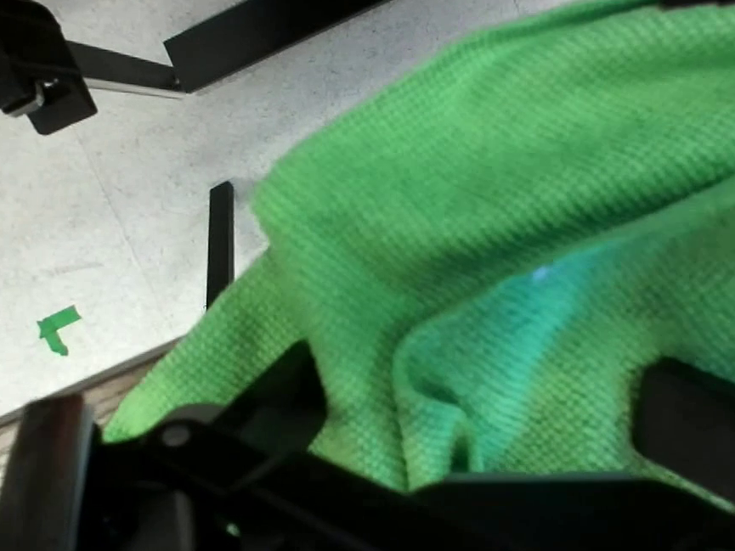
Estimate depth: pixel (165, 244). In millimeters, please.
965 millimeters

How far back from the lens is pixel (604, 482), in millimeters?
96 millimeters

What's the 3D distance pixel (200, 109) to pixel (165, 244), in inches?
8.4 inches

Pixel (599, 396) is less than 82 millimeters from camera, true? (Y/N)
N

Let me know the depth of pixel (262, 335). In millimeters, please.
155 millimeters

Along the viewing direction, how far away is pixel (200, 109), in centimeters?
91.0 centimeters

